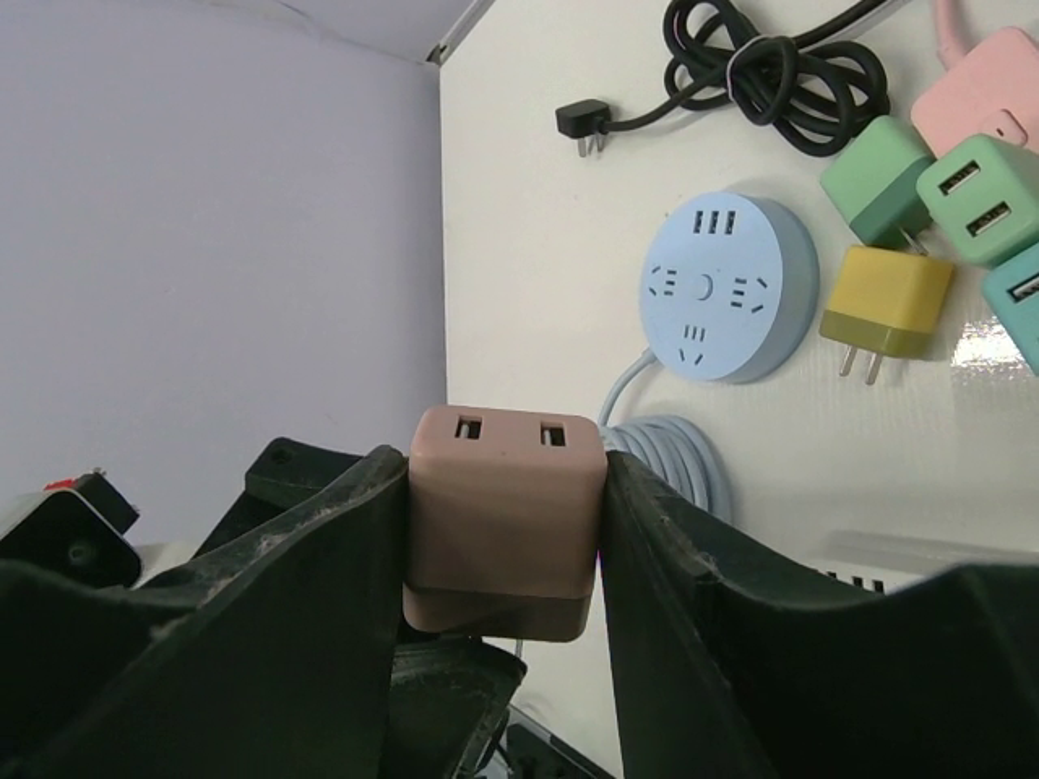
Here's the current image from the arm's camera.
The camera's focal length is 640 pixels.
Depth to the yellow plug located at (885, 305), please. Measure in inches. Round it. Maybe 11 in.
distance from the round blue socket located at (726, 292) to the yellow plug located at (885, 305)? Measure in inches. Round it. 4 in
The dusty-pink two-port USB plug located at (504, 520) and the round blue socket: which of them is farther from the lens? That's the round blue socket.
